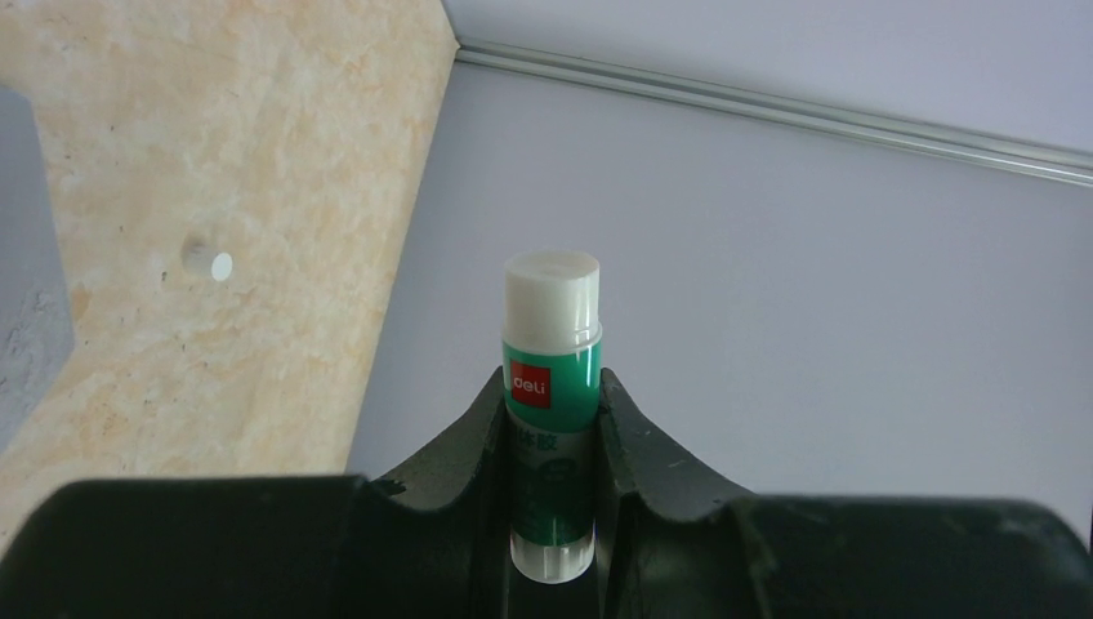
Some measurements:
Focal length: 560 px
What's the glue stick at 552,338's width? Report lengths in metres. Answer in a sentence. For the glue stick at 552,338, the width is 0.017m.
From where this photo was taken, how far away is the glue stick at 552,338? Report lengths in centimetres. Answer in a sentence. From the lens, the glue stick at 552,338 is about 10.1cm away.
